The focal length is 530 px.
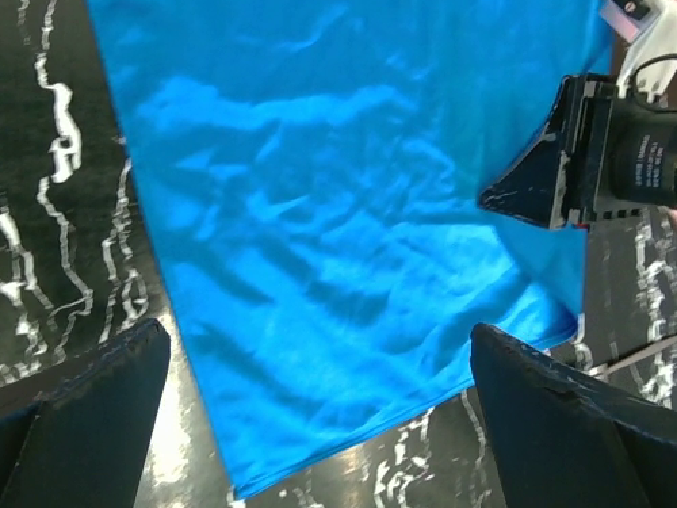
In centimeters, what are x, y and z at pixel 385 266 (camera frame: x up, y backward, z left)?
(-0.9, -37.9, -3.3)

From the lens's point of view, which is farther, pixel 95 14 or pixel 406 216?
pixel 406 216

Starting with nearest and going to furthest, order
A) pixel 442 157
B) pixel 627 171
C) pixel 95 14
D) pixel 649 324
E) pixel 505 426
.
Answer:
1. pixel 505 426
2. pixel 95 14
3. pixel 627 171
4. pixel 442 157
5. pixel 649 324

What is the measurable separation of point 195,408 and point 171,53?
209 mm

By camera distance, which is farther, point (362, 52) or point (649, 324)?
point (649, 324)

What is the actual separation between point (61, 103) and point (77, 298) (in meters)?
0.10

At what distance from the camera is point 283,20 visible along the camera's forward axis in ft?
1.14

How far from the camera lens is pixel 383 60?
0.39 metres

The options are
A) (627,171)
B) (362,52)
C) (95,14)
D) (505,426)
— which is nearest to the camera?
(505,426)

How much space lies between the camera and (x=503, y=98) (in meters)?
0.45

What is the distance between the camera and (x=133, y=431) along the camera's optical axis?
118 millimetres

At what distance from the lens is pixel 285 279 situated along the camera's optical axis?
1.110 feet

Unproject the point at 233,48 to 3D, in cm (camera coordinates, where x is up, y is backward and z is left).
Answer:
(12.8, -32.8, 6.5)

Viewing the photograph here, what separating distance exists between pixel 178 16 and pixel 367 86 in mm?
136

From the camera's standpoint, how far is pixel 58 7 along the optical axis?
280 mm

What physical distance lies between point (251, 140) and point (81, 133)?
0.10 m

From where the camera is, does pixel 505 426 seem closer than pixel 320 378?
Yes

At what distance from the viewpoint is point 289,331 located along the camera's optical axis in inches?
13.30

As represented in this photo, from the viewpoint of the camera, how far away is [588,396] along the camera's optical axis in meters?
0.09

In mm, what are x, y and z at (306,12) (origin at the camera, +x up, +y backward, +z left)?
(162, -357, 22)

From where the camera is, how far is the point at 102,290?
11.16 inches

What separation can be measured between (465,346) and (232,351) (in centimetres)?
18.7

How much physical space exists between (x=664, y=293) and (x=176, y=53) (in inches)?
21.20
